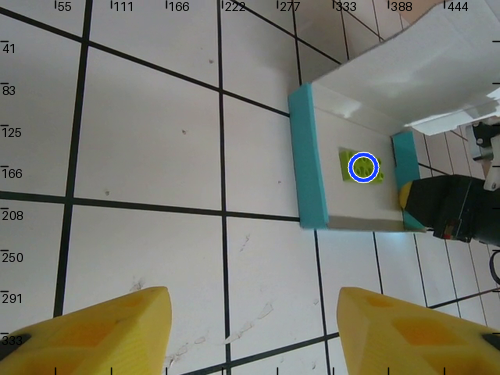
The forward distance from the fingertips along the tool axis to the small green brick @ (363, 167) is 0.25 meters.
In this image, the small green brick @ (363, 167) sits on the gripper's right.
